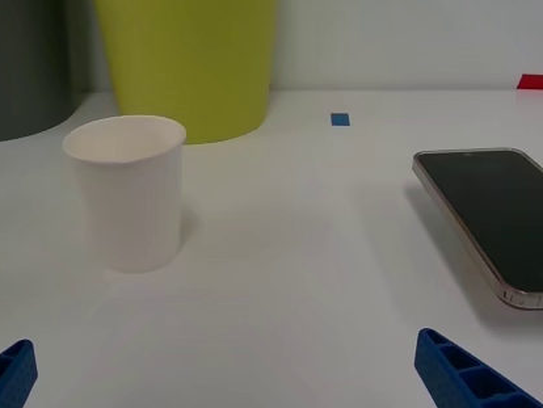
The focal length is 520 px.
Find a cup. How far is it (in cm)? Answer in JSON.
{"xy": [127, 190], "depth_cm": 28.6}
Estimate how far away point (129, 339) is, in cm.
27.4
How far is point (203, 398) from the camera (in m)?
0.239
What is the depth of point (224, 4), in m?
0.442
